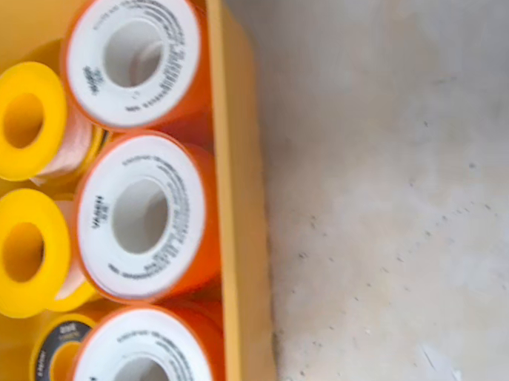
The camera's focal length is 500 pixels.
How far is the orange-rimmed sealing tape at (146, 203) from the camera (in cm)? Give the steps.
True size ≈ 7.0 cm
Edges: (142, 132), (151, 300)
Size in the image = √((151 - 142)² + (300 - 132)²) = 168 px
Depth = focal length × true size / size in the image = 500 × 7.0 / 168 = 20.8 cm
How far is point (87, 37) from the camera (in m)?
0.240
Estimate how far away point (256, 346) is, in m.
0.208
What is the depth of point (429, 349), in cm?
22.7
